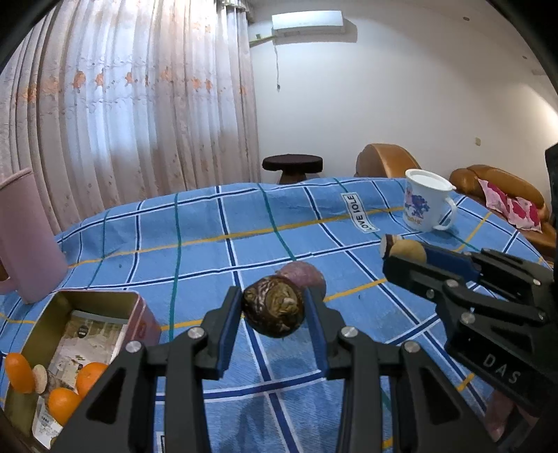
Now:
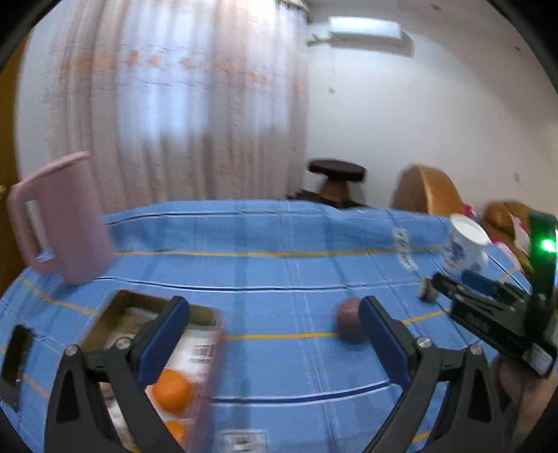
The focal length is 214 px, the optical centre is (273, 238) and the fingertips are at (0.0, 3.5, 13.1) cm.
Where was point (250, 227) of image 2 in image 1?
[185, 216]
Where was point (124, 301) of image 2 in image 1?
[68, 307]
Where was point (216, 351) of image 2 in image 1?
[134, 342]
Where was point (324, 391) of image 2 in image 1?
[267, 380]
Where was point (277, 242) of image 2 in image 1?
[215, 226]
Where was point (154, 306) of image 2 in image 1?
[92, 306]
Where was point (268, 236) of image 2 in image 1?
[205, 221]
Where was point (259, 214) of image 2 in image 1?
[194, 202]
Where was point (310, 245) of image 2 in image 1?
[252, 224]
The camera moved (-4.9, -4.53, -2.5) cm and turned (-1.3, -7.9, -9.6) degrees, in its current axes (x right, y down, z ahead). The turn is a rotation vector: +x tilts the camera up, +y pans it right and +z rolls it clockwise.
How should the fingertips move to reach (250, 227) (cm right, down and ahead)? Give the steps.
Match in image 1: (185, 216)
Lens distortion: too large to triangulate
Depth by eye ~ 37.4 cm
Right of the camera = (x - centre x) * depth / focal length = (250 - 273) * 37.4 / 214 = -4.0 cm
Down from the camera = (y - centre y) * depth / focal length = (227 - 238) * 37.4 / 214 = -1.9 cm
Offset = (right, down, depth) - fingertips = (-4.0, -1.9, 37.4) - (0.0, 3.5, 13.1) = (-4.0, -5.4, 24.3) cm
Would closing now pinch that exact spot? no
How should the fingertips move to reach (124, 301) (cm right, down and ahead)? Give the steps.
Match in image 1: (68, 307)
Lens distortion: too large to triangulate
Depth by eye ~ 21.9 cm
Right of the camera ~ -19.3 cm
Down from the camera ~ 8.2 cm
Offset = (right, down, depth) - fingertips = (-19.3, 8.2, 21.9) - (0.0, 3.5, 13.1) = (-19.3, 4.7, 8.8) cm
Would closing now pinch that exact spot? no
